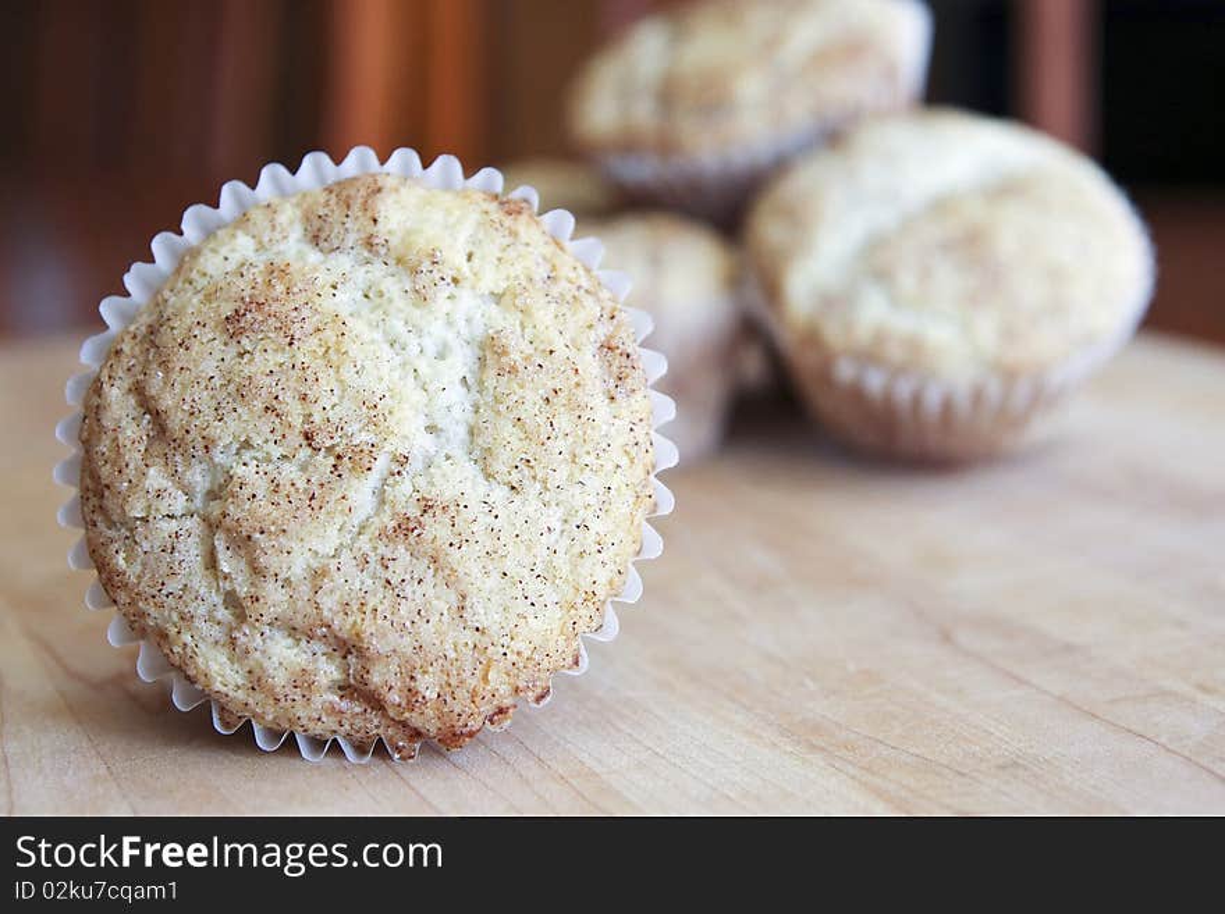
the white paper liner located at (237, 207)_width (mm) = 73
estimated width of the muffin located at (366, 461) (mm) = 66
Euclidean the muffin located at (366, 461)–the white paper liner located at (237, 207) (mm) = 41
